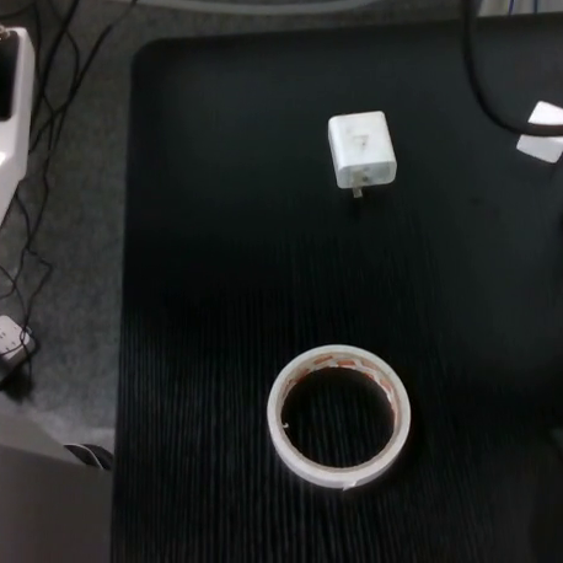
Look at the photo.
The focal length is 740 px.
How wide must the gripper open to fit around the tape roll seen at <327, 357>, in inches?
3.7 in
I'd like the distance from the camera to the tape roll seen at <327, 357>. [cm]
51.1 cm
